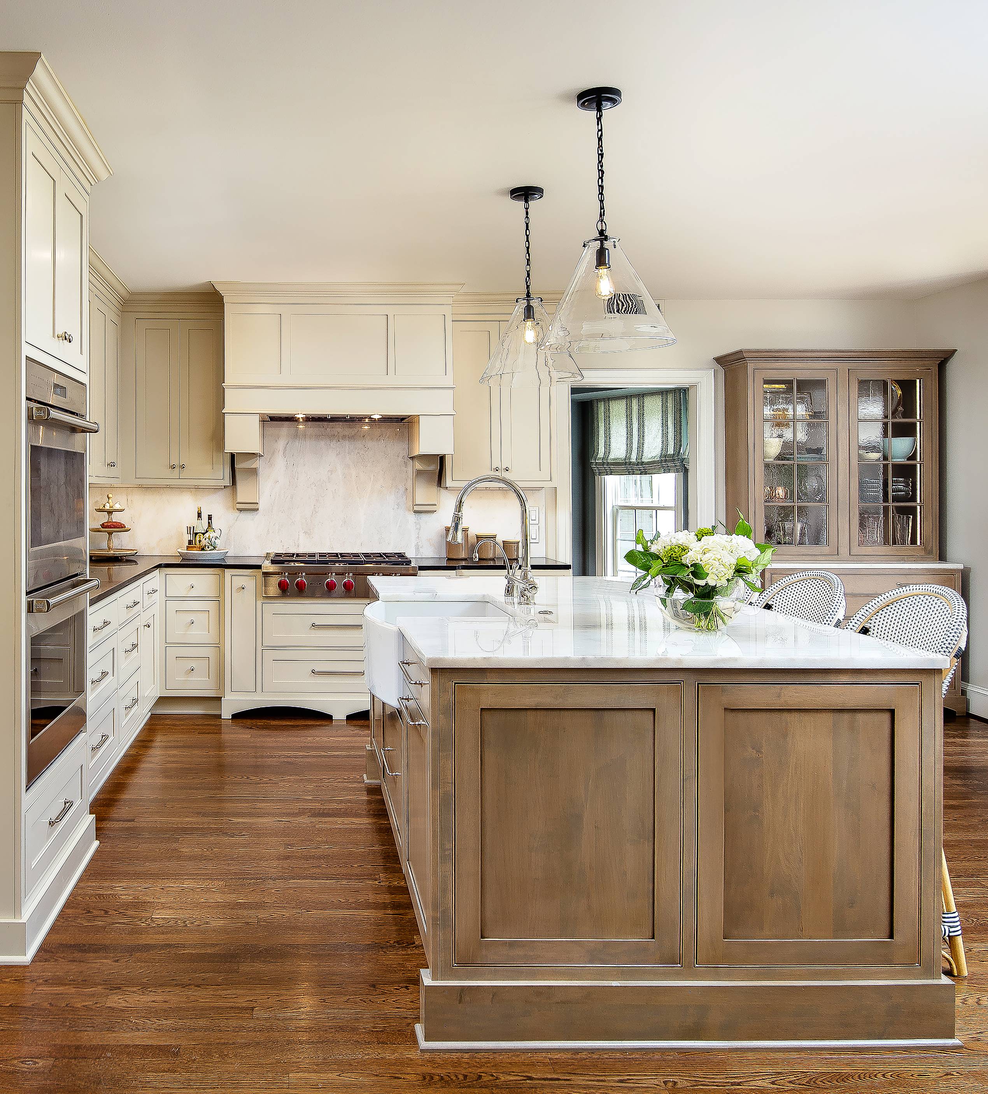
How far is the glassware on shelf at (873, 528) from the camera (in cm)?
549.2
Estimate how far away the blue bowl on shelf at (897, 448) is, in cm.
550.8
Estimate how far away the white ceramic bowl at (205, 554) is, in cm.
544.9
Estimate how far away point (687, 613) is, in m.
2.363
